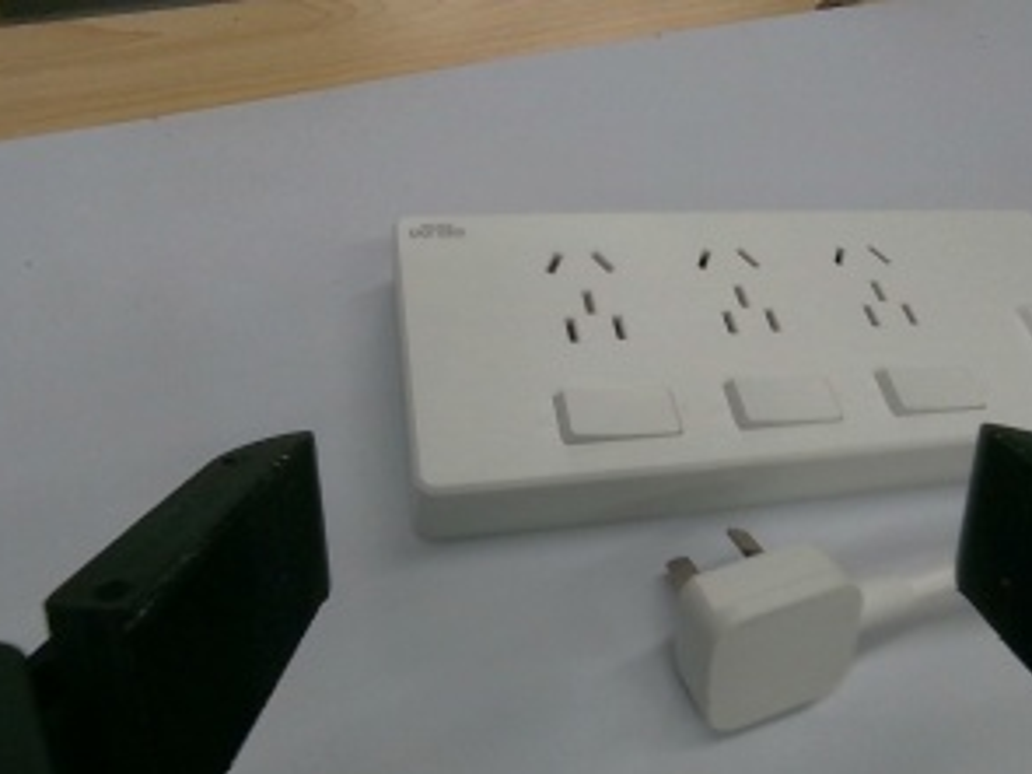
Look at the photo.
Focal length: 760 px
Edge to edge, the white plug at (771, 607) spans 3.9 cm.
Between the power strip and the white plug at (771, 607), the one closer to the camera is the white plug.
